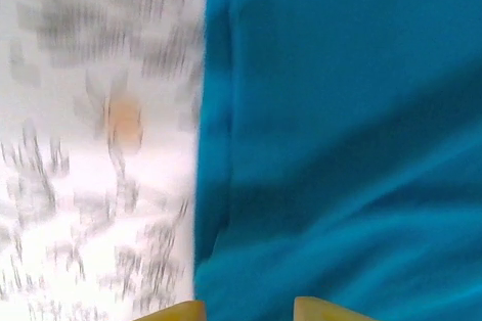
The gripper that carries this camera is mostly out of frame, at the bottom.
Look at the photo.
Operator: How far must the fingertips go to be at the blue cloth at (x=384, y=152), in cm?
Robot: 8.4cm
